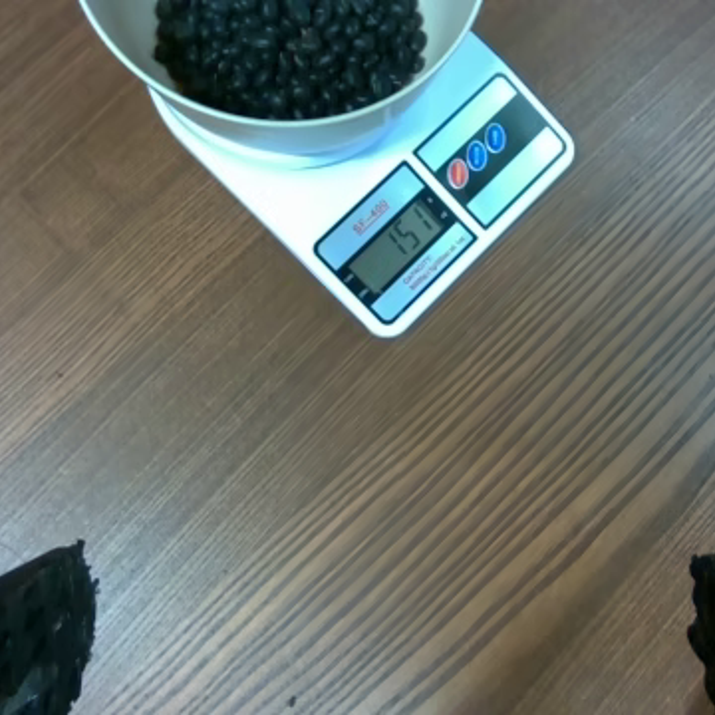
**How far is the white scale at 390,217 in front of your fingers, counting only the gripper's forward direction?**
about 25.5 cm

